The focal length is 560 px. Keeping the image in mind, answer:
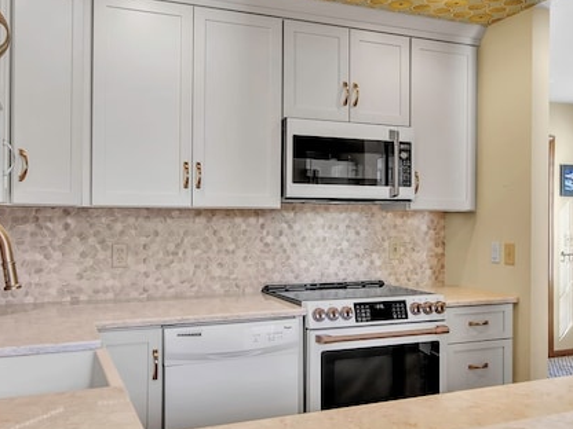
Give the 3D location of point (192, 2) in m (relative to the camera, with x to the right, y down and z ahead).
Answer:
(-0.45, -1.02, 2.70)

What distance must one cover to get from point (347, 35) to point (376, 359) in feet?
5.54

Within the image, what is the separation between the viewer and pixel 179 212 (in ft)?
9.67

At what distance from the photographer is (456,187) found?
10.7ft

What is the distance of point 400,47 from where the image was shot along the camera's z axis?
3.13 m

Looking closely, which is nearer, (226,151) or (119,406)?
(119,406)

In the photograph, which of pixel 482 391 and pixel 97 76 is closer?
pixel 482 391

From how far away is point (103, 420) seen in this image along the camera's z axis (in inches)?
45.6

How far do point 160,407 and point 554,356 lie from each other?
4365 mm

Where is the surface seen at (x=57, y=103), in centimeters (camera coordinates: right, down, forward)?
(-96, -47, 238)

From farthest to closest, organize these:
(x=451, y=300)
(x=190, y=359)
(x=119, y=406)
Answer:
(x=451, y=300) > (x=190, y=359) > (x=119, y=406)

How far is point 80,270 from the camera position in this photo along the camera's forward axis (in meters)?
2.76

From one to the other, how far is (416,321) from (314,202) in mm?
791

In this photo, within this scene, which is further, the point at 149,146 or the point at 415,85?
the point at 415,85

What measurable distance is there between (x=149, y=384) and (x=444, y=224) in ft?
6.96

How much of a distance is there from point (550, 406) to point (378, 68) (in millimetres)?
2187

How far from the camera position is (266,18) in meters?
2.84

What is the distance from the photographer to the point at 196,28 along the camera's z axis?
2.71m

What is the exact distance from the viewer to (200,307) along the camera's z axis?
261 cm

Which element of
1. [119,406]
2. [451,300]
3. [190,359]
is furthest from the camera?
[451,300]

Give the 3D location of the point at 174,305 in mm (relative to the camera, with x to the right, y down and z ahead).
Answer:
(-523, 427, 2642)

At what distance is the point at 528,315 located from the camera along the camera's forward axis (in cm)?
297

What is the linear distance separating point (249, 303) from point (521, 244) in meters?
1.49
